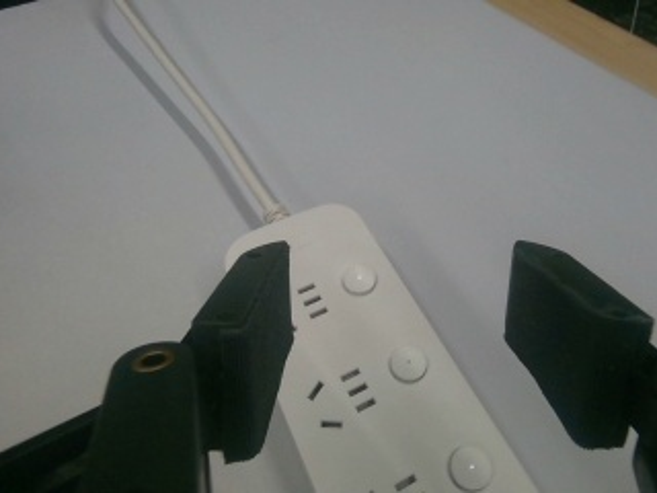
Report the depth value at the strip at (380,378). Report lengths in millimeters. 169mm.
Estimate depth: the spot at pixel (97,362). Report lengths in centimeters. 21.0cm.
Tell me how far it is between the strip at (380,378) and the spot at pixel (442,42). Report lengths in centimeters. 28.4cm.
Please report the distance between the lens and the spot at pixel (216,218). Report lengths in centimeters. 25.5cm.
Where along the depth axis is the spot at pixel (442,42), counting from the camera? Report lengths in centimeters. 34.6cm.
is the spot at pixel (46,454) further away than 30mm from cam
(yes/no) Yes.
